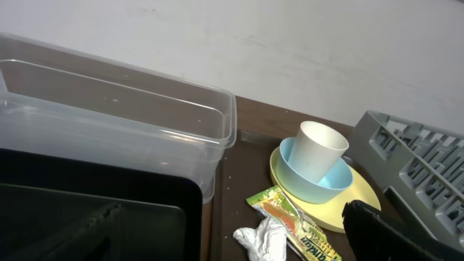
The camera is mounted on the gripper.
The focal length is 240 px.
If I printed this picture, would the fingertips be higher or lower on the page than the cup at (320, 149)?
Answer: Lower.
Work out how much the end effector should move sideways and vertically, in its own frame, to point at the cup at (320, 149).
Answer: Right 12.0 centimeters; down 9.3 centimeters.
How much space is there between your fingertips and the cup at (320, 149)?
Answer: 25.8 centimeters.
